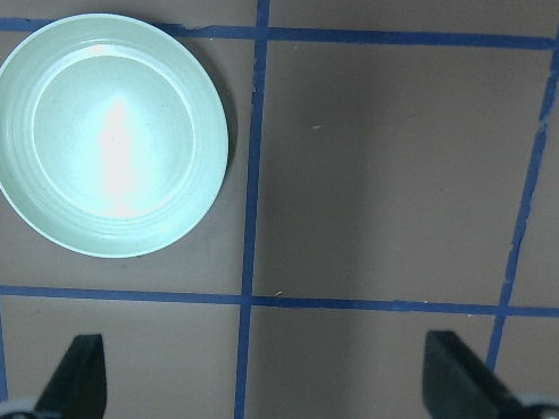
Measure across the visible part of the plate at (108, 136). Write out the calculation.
Real size ≈ 19.5 cm
Opposite edges: (106, 15), (106, 257)
Size in the image = 257 - 15 = 242 px
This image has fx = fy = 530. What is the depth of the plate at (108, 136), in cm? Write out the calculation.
Depth = focal length × real size / size in the image = 530 × 19.5 / 242 = 42.7 cm
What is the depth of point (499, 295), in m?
0.49
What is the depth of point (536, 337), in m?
0.50
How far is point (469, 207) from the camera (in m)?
0.46
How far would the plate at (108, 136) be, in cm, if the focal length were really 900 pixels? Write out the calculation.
Depth = focal length × real size / size in the image = 900 × 19.5 / 242 = 72.5 cm
